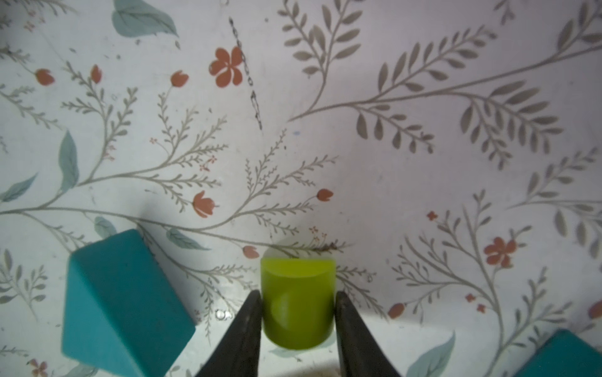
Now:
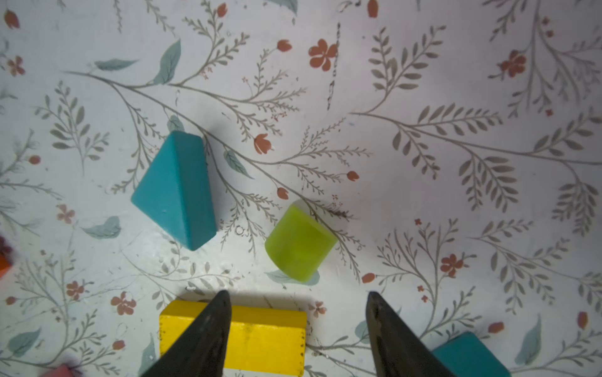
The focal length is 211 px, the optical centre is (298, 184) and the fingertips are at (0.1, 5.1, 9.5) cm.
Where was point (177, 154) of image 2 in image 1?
[90, 275]
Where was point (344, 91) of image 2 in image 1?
[270, 97]
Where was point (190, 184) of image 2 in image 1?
[128, 299]
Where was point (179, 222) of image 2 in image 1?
[126, 358]
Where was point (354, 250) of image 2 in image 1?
[365, 284]
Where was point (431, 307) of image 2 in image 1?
[494, 315]
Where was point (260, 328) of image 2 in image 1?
out of view
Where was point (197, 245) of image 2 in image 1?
[168, 365]
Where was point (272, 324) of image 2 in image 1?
out of view
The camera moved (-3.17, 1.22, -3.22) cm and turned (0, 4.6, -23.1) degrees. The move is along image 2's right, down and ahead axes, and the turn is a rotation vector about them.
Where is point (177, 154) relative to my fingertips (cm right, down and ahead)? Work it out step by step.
In image 1: (90, 275)
Lens distortion: small
With the camera's turn undone = (90, 275) rotated by (0, -4.6, 23.1) degrees = (32, 183)
Shift in x = 32 − 177 = -145 px
Pixels from centre = 32 − 298 = -266 px
Depth = (focal length × move right − pixels from centre × move ahead) / shift = (211 × (-3.17) − (-266) × (-3.22)) / (-145) = (-668.87 − 856.52) / (-145) = -1525.39 / (-145) = 10.5 cm
Right of the camera = (x − centre x) × depth / focal length = (177 − 298) × 10.5 / 211 = -6.0 cm
Down from the camera = (y − centre y) × depth / focal length = (154 − 184) × 10.5 / 211 = -1.5 cm
Offset = (right, down, depth) − fingertips = (-6.0, -1.5, 10.5) − (0.1, 5.1, 9.5) = (-6.1, -6.6, 1.0) cm
Would the fingertips close on that exact spot? no
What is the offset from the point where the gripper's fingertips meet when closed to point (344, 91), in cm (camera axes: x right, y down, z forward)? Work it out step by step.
In image 1: (270, 97)
Lens distortion: small
With the camera's turn undone = (270, 97) rotated by (0, -4.6, 23.1) degrees = (290, 89)
Shift in x = 290 − 344 = -54 px
Pixels from centre = 290 − 298 = -8 px
Depth = (focal length × move right − pixels from centre × move ahead) / shift = (211 × (-3.17) − (-8) × (-3.22)) / (-54) = (-668.87 − 25.76) / (-54) = -694.63 / (-54) = 12.9 cm
Right of the camera ≈ 2.8 cm
Down from the camera ≈ -5.3 cm
Offset = (right, down, depth) − fingertips = (2.8, -5.3, 12.9) − (0.1, 5.1, 9.5) = (2.7, -10.4, 3.4) cm
Would the fingertips close on that exact spot? no
